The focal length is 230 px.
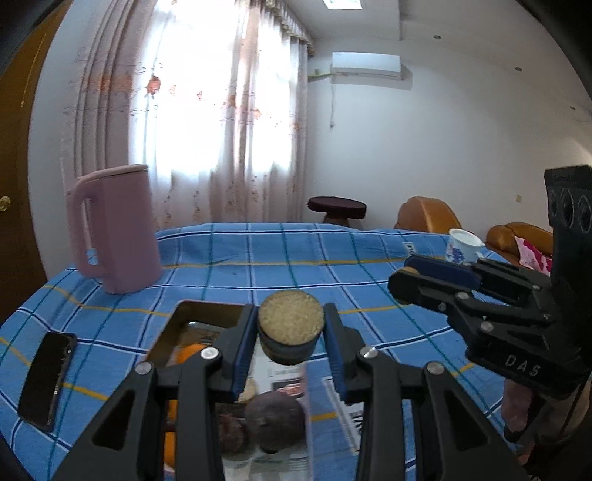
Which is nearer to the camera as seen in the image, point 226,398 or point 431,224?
point 226,398

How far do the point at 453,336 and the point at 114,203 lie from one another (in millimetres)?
565

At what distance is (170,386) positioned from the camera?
0.062 meters

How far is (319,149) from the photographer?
2.484m

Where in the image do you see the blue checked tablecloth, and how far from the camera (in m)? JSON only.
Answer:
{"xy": [278, 259], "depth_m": 0.461}

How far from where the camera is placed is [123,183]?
10.76 inches

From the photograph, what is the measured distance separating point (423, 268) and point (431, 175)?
262.0 centimetres

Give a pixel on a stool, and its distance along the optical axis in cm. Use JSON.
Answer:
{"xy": [337, 207], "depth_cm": 209.9}

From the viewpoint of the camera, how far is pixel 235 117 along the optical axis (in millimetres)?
1248

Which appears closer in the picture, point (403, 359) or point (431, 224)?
point (403, 359)

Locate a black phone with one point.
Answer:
(48, 379)

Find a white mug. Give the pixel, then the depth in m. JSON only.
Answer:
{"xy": [463, 246], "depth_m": 0.420}

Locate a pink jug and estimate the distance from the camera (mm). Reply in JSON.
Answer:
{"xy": [115, 229], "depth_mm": 286}

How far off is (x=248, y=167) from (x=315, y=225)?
4.175 feet

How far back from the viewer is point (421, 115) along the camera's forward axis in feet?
6.149

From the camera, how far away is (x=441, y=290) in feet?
0.351

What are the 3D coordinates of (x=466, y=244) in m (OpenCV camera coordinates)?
(0.416, -0.022, 0.413)

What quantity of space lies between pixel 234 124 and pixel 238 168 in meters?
0.328

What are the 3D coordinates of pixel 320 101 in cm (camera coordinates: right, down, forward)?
(37.9, -181.1, 225.3)

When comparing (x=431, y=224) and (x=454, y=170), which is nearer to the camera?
(x=431, y=224)

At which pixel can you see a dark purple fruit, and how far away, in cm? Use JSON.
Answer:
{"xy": [274, 416], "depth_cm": 12.8}

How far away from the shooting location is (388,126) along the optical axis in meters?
2.088

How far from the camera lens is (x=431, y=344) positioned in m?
0.254
